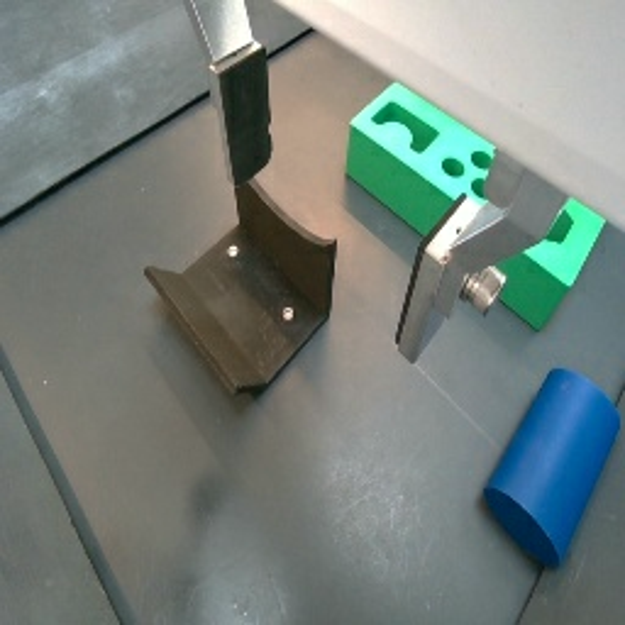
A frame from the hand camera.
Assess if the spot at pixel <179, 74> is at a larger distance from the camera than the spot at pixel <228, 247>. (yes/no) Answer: Yes.
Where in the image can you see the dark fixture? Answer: <245, 306>
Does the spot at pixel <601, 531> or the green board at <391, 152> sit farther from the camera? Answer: green board at <391, 152>
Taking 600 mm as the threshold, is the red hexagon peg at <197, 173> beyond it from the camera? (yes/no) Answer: No red hexagon peg in view.
